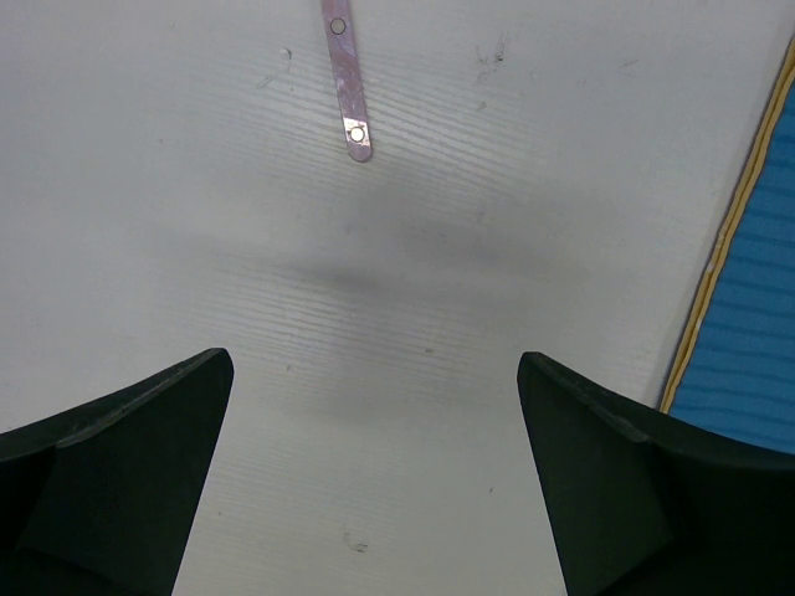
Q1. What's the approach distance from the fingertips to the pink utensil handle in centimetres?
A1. Still 14.9 cm.

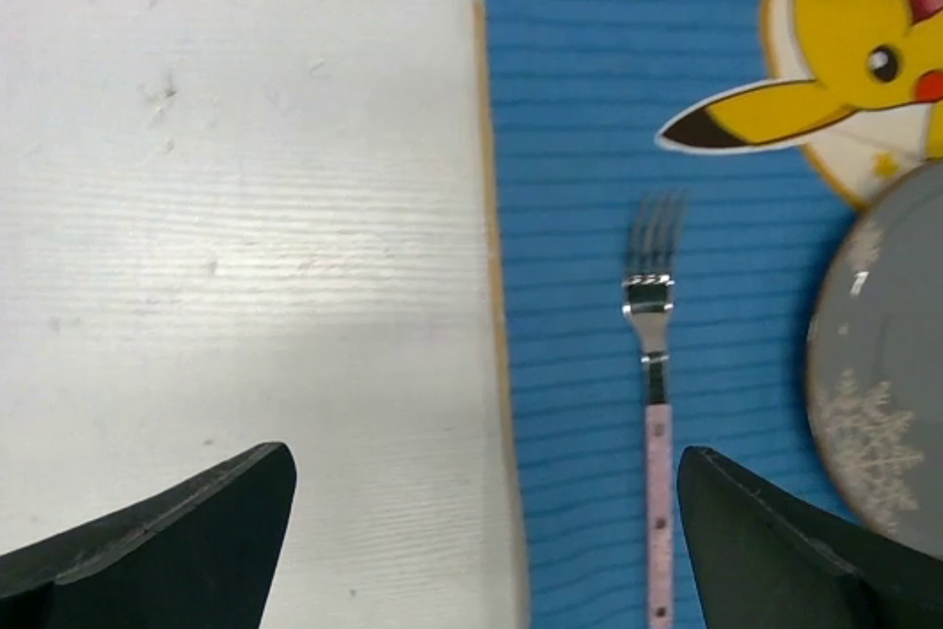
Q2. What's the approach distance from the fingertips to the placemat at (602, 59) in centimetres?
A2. Still 22.8 cm.

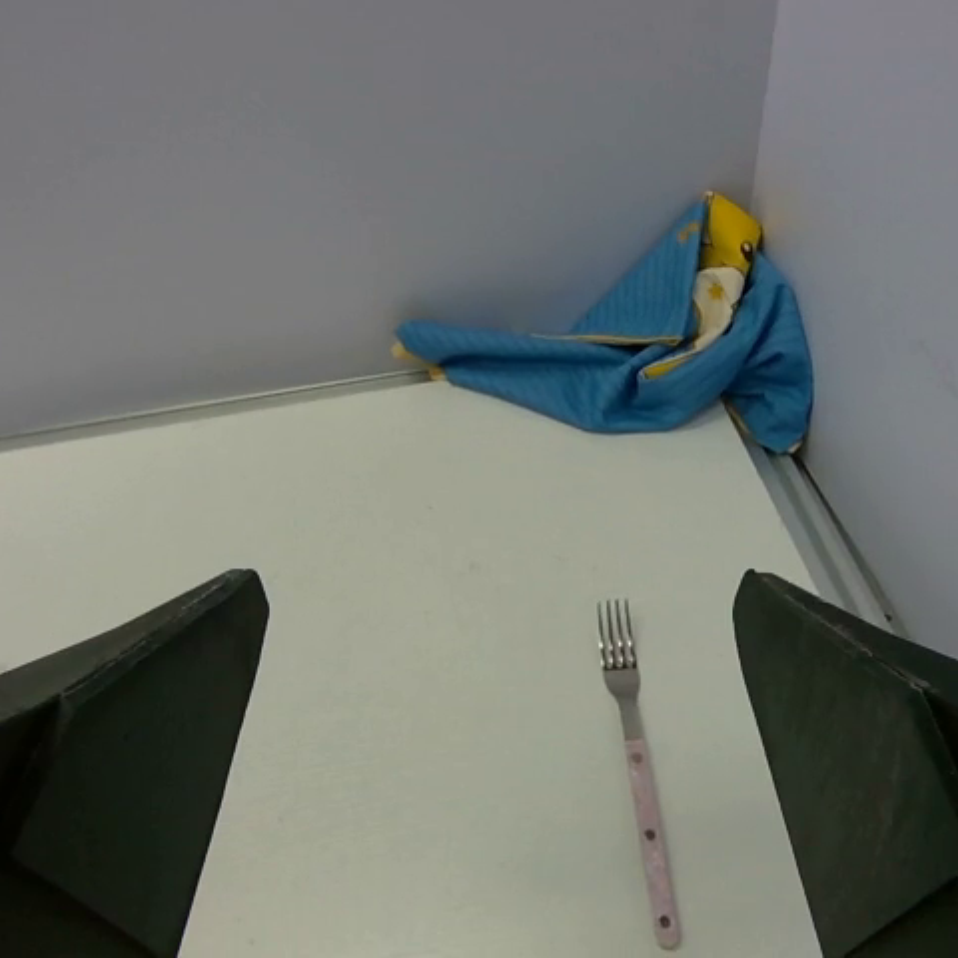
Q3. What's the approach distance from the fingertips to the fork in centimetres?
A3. Still 17.5 cm.

